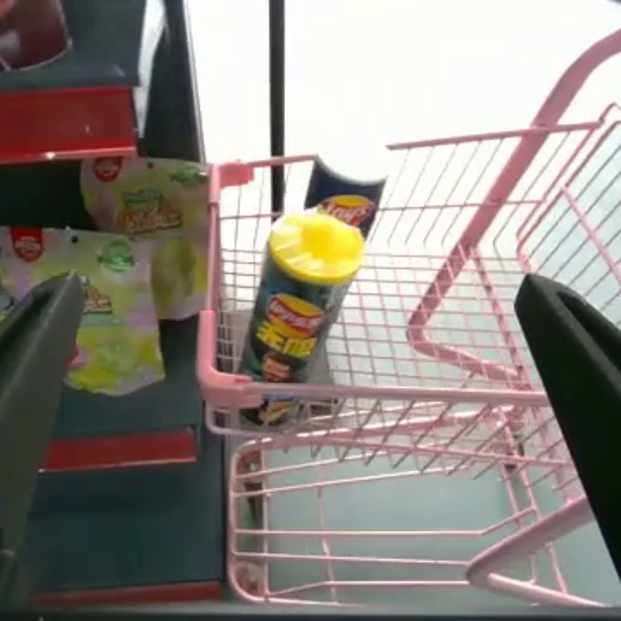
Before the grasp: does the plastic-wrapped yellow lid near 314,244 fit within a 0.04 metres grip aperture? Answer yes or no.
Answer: No.
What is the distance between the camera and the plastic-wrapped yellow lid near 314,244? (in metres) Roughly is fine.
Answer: 0.40 metres from the camera.
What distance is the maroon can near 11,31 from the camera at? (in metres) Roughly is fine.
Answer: Looks like 0.32 metres.
